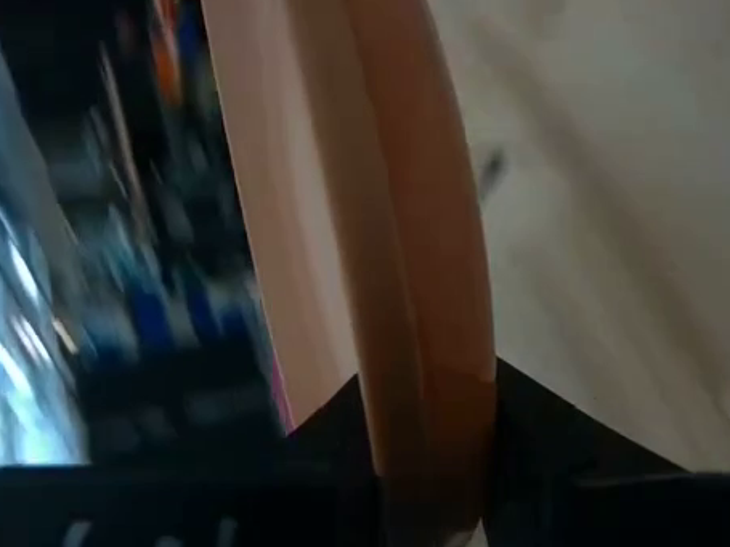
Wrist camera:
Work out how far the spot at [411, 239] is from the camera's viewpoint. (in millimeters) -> 68mm.
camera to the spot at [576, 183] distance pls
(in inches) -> 14.0in.
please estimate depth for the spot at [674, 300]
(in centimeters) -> 29.7cm.
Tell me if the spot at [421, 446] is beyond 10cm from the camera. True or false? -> False.
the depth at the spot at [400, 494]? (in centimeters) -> 7.1cm.
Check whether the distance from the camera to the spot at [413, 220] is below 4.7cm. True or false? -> False.
